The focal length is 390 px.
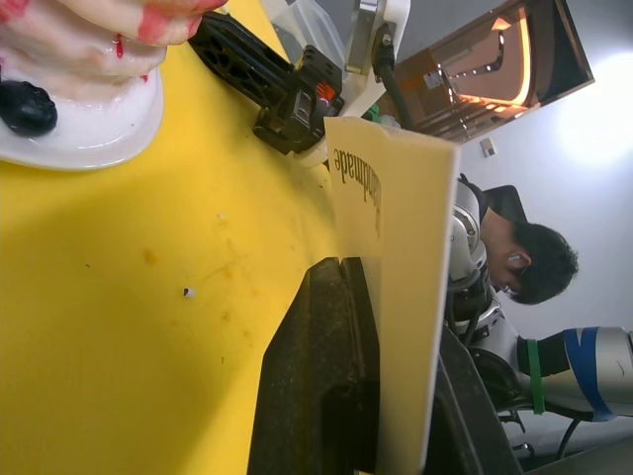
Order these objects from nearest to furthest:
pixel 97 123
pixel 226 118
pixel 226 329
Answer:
pixel 97 123 < pixel 226 329 < pixel 226 118

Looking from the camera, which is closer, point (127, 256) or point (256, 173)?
point (127, 256)

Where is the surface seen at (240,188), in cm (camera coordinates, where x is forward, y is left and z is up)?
(21.7, 4.2, 2.6)

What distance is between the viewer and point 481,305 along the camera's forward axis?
0.308m

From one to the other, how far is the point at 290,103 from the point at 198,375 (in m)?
0.169

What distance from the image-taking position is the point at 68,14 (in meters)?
0.098

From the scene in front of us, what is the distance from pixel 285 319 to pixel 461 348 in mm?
31

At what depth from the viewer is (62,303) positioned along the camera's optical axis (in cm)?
10.5

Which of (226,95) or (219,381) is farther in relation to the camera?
(226,95)

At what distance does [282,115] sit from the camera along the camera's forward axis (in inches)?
9.65

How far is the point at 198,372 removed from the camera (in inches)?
5.39

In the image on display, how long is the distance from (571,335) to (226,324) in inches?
11.53

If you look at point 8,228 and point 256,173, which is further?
point 256,173

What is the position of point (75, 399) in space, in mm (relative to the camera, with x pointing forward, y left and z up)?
(99, 62, -42)

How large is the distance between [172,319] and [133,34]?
90 millimetres

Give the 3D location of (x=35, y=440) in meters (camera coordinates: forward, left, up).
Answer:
(0.089, 0.066, -0.048)

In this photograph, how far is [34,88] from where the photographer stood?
10.3 centimetres

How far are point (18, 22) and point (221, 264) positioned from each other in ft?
0.354

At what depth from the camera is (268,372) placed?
2.39 inches

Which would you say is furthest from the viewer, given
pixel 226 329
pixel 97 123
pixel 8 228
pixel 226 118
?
pixel 226 118

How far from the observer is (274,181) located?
0.260 metres

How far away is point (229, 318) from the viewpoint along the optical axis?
165 millimetres

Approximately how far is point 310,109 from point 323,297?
19.8cm
